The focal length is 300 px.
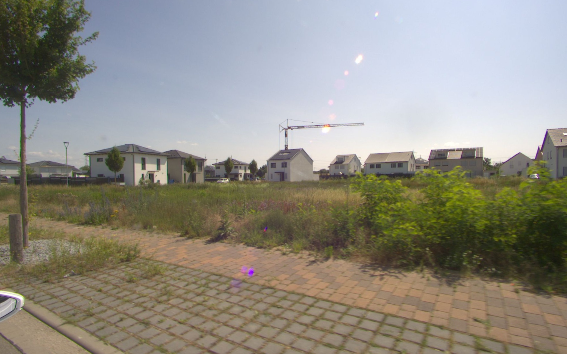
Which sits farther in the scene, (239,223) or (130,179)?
(130,179)

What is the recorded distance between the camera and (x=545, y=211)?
403cm

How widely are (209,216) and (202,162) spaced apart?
72.1 m

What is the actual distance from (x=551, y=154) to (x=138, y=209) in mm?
69105

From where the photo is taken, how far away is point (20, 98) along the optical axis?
631cm

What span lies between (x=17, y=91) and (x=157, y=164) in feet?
188

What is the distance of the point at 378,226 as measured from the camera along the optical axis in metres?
5.18

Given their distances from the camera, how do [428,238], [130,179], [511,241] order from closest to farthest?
[511,241] → [428,238] → [130,179]

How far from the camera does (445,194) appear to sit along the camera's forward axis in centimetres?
596

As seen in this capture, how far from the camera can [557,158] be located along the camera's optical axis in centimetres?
4926

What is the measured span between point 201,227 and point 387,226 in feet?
15.7

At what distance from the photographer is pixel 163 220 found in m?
8.41

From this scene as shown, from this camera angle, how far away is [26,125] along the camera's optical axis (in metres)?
6.36

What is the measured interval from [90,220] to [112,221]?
95 centimetres

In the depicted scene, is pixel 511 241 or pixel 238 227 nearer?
pixel 511 241

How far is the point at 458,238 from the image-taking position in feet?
15.2

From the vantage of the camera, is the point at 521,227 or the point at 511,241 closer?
the point at 511,241

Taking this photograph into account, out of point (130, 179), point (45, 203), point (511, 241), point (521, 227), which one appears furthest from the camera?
point (130, 179)

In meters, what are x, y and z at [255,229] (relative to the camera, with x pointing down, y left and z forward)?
(1.22, 0.69, 7.21)

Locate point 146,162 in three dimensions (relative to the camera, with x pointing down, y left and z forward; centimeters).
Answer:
(-276, 2647, 5720)

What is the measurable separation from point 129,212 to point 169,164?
6371 cm

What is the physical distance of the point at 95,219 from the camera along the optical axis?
376 inches

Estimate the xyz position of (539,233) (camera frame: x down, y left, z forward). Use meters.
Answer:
(0.80, -3.76, 4.31)
